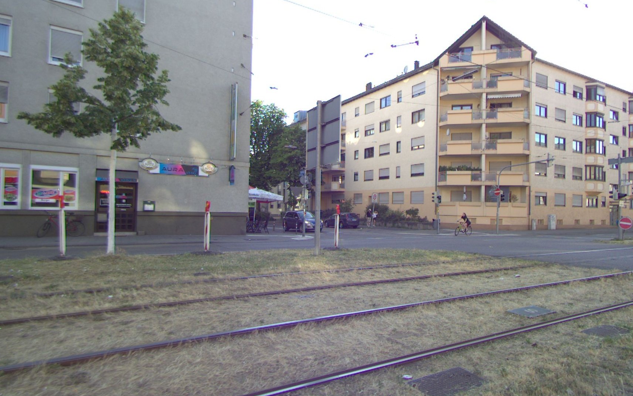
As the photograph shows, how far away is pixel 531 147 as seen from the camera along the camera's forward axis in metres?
34.0

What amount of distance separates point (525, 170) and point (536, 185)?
3.10 meters

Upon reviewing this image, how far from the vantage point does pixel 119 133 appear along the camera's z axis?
834 cm

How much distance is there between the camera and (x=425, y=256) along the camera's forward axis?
32.2ft

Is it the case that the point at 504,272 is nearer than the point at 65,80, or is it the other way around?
the point at 65,80

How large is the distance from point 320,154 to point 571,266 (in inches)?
283

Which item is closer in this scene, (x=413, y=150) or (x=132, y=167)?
(x=132, y=167)

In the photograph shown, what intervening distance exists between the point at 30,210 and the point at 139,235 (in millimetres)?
4977

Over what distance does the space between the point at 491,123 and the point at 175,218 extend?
96.6ft

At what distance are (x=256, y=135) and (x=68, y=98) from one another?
50.6 metres

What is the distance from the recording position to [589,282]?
6985 millimetres

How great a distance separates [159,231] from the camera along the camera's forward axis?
59.3ft

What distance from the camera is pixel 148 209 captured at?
1850cm

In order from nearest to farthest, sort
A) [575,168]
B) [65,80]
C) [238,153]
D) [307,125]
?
[65,80]
[307,125]
[238,153]
[575,168]

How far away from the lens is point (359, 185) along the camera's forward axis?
46.9 m

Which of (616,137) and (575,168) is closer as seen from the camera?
(575,168)

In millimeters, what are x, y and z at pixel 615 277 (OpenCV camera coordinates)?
(6489, 1661, 7590)

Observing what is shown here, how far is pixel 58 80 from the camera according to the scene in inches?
277

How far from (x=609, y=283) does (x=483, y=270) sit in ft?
7.59

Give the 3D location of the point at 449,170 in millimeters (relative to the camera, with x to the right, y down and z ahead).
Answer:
(12466, -2513, 33504)

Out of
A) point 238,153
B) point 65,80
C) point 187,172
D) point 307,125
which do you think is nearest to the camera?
point 65,80

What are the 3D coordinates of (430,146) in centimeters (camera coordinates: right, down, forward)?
(1163, -507, 3646)

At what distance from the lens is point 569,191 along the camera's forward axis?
1456 inches
